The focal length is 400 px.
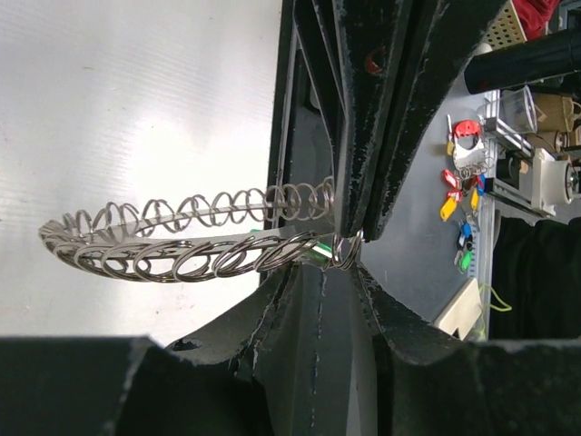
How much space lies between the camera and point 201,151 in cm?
35.3

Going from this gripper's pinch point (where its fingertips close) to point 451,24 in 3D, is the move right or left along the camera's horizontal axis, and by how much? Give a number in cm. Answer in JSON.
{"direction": "right", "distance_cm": 2.0}

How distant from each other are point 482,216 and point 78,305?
2.308ft

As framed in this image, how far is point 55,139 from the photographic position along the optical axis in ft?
0.926

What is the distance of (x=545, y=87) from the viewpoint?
2.799 m

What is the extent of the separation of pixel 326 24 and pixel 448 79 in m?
0.038

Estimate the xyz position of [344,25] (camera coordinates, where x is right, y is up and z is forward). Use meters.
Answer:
(0.011, 0.040, 0.081)

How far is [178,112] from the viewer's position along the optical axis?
0.339 m

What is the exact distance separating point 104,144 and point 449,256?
559 mm

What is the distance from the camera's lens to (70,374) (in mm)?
34

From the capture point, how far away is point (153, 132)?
32.6cm

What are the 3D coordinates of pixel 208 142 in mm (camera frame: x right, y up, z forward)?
(-71, 67, 357)

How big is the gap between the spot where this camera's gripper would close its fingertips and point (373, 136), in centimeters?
6.7

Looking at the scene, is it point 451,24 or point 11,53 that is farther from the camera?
point 11,53

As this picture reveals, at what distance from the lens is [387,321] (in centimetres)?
8.6

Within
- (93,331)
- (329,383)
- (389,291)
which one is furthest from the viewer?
(389,291)

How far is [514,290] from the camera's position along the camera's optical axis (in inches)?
35.36

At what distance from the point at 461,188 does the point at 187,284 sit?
21.08 inches

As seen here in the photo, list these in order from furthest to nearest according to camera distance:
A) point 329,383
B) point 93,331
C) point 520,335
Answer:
point 520,335 > point 329,383 > point 93,331

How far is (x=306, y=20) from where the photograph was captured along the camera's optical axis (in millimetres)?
127

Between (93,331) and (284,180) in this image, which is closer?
(93,331)

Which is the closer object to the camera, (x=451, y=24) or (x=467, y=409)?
(x=467, y=409)

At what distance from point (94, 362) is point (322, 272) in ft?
1.389

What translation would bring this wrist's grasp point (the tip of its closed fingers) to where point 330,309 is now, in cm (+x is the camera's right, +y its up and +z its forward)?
(3.5, -8.7, 31.0)

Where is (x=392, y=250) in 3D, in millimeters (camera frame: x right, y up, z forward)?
(144, -46, 545)

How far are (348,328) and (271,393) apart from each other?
0.431 m

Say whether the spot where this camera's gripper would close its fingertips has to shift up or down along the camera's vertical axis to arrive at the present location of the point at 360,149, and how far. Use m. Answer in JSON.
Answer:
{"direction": "up", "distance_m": 0.037}
